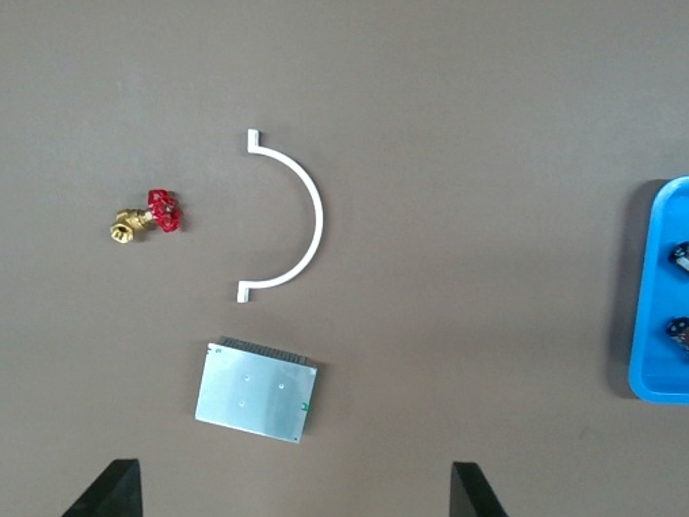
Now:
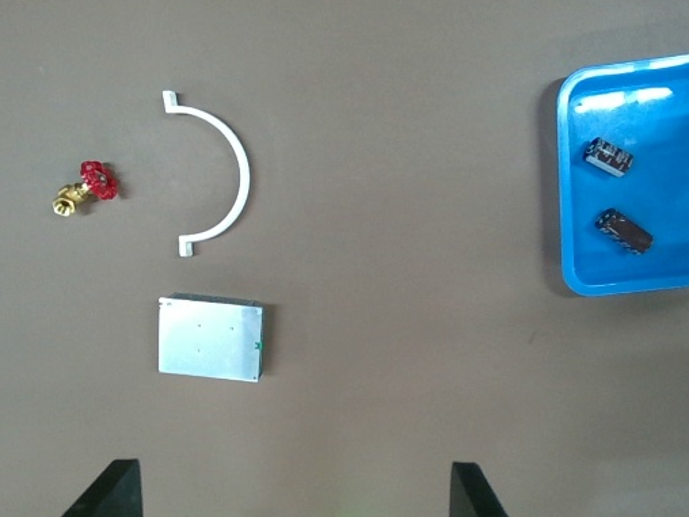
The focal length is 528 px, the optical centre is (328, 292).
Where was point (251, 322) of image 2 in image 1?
[302, 382]
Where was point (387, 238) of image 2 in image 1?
[453, 313]
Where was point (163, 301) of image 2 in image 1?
[212, 347]
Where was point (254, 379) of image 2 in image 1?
[294, 440]
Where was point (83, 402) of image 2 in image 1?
[104, 434]
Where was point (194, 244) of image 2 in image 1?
[252, 291]
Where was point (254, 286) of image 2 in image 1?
[306, 342]
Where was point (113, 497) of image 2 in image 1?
on the gripper
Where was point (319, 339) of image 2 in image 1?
[365, 405]
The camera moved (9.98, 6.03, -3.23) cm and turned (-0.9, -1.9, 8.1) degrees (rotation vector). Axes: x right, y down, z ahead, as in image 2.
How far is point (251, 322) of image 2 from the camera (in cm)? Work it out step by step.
Match in image 1: (302, 382)
Lens distortion: small
Corrected for the turn = (302, 382) rotated by (0.9, 1.9, -8.1) degrees = (332, 375)
Parallax in x = 332 - 251 = 81 px
Pixels from centre = 332 - 328 = 4 px
Depth = (focal length * move right - pixels from centre * move ahead) / parallax = (528 * 9.98 - 4 * (-3.23)) / 81 = (5269.44 - (-12.92)) / 81 = 5282.36 / 81 = 65.2 cm
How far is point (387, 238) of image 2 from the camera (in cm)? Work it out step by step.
Match in image 1: (453, 313)
Lens distortion: small
Corrected for the turn = (453, 313) rotated by (0.9, 1.9, -8.1) degrees = (473, 286)
Parallax in x = 473 - 387 = 86 px
Pixels from centre = 473 - 328 = 145 px
Depth = (focal length * move right - pixels from centre * move ahead) / parallax = (528 * 9.98 - 145 * (-3.23)) / 86 = (5269.44 - (-468.35)) / 86 = 5737.79 / 86 = 66.7 cm
